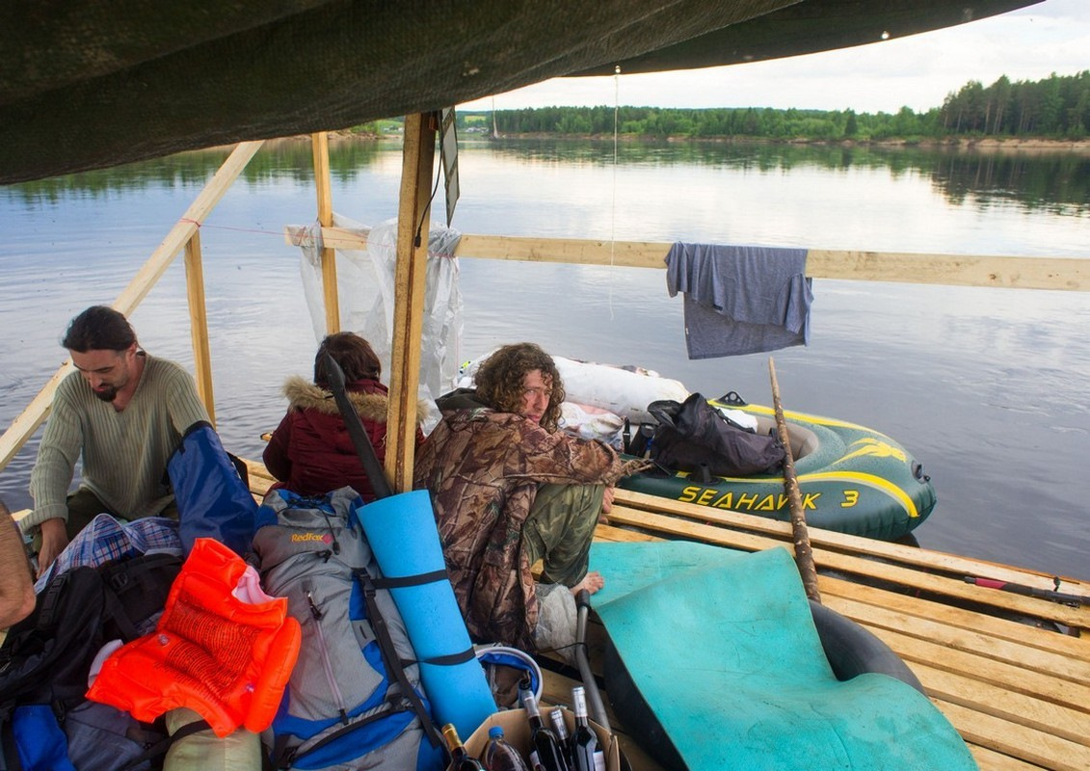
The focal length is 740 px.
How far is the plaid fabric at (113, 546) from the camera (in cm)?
190.4
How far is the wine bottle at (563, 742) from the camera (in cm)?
170.0
